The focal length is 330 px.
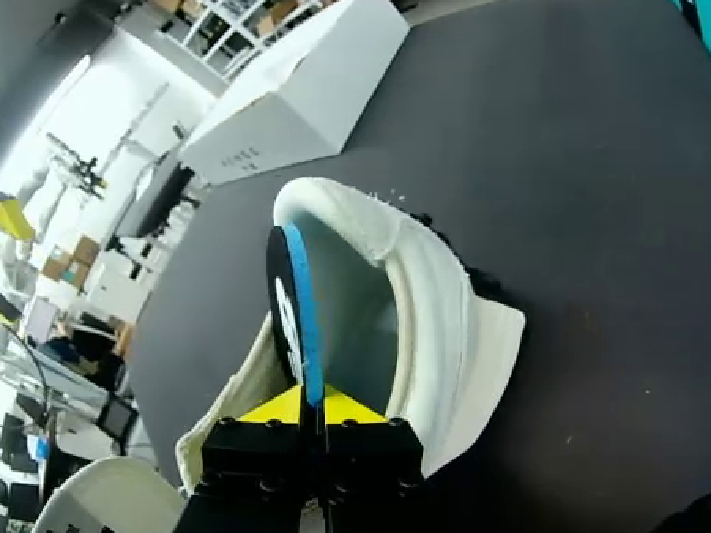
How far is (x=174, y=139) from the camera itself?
397.8 centimetres

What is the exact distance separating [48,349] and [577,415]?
3809 millimetres

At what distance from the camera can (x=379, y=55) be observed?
38.2 cm

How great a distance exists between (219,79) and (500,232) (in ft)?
16.944

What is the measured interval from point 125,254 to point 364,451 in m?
3.094

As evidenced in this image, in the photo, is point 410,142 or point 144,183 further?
point 144,183

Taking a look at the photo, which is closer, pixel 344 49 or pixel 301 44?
pixel 344 49

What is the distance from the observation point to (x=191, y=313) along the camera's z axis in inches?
15.70

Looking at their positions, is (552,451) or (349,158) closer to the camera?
(552,451)

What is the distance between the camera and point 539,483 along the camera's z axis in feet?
0.354

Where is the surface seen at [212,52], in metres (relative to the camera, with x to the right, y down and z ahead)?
(-1.832, -2.906, 3.517)

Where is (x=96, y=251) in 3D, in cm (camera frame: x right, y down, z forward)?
(-301.6, -18.8, 306.8)

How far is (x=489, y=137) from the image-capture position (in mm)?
227

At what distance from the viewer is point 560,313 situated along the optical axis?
0.143m

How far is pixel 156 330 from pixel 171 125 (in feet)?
15.106

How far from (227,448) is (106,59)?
526.0 cm

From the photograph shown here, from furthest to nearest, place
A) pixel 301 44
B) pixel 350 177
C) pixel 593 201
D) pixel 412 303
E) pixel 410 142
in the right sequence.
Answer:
pixel 301 44, pixel 350 177, pixel 410 142, pixel 593 201, pixel 412 303

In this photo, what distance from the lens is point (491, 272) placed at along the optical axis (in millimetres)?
180

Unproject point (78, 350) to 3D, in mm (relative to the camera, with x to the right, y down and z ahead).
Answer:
(-3146, 984, 2762)

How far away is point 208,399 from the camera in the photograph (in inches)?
11.12

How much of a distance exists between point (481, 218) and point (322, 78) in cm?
24.1

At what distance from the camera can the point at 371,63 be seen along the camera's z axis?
0.374 m

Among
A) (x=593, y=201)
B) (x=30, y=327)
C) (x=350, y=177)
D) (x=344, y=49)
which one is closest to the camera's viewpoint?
(x=593, y=201)
